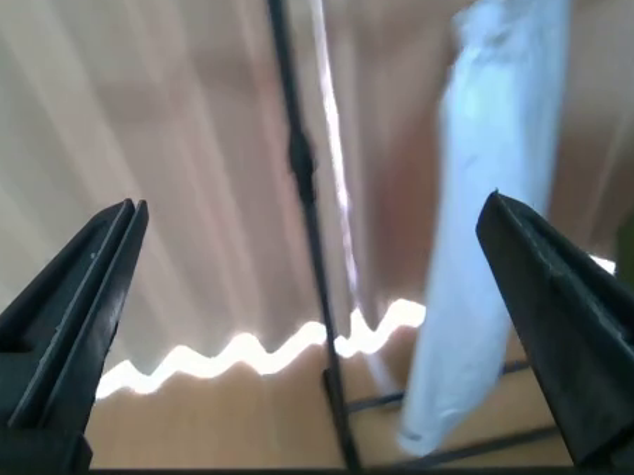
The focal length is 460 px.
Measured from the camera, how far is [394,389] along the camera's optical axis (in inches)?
44.81

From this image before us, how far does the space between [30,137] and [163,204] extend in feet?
0.776

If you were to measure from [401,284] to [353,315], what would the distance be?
0.146 m

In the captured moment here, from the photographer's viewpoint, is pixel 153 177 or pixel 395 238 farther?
pixel 395 238

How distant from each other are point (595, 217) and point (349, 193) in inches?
22.26

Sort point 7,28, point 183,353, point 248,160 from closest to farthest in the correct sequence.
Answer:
point 7,28
point 248,160
point 183,353

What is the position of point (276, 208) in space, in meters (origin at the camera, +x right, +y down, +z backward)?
(-0.078, -0.055, -0.859)

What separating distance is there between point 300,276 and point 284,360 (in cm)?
24.8

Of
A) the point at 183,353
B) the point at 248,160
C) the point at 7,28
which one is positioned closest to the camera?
the point at 7,28

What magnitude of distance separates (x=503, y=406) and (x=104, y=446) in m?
0.919

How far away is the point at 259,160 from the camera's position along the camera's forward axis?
78.0cm

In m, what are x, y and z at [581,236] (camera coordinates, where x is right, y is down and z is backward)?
(0.604, -0.002, -1.091)

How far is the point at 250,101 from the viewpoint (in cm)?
70.3

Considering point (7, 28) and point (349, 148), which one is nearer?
point (7, 28)

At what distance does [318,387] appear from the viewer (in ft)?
3.482

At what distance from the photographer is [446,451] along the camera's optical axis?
100.1cm

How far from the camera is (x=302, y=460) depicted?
0.965 metres

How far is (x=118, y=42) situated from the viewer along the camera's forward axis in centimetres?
60.4

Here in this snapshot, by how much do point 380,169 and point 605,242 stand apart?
0.618 metres

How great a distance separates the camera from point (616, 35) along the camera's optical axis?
0.748 meters

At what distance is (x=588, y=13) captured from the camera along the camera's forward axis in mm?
709

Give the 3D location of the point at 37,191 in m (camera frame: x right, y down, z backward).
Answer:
(-0.474, -0.078, -0.728)

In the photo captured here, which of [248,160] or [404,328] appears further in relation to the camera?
[404,328]
